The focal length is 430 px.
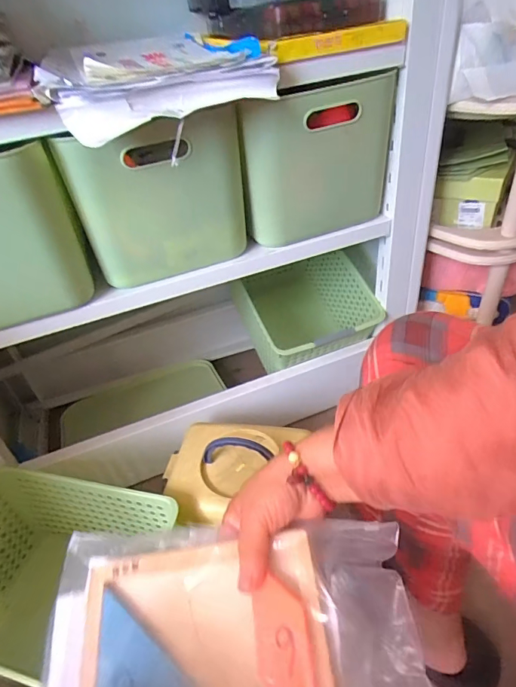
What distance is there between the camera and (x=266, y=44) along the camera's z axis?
0.463 meters

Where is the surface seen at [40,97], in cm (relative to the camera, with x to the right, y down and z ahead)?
(-20.0, -22.7, 39.9)

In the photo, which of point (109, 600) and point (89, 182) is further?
point (89, 182)

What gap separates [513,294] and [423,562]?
62.0cm

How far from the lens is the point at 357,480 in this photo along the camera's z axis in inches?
12.91

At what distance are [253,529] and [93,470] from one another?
0.466m

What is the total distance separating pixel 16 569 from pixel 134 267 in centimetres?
49.9

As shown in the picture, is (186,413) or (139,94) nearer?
(139,94)

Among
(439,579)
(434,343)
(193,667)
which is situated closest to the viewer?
(193,667)

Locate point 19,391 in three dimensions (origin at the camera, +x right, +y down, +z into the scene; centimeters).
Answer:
(-49.0, 9.8, 89.0)

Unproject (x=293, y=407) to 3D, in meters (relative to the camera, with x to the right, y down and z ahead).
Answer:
(0.068, 0.121, 0.826)

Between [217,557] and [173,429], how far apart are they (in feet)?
1.330

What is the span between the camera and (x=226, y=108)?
44.0cm

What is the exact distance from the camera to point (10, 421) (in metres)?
0.871

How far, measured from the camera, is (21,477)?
623mm

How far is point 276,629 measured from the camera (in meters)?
0.305

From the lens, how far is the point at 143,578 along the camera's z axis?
345 millimetres

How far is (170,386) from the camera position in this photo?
3.345ft

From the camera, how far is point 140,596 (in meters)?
0.339

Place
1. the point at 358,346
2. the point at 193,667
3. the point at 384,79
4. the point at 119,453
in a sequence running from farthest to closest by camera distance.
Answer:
the point at 358,346, the point at 119,453, the point at 384,79, the point at 193,667

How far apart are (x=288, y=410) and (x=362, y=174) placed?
0.430m

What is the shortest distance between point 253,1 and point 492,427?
0.545 meters
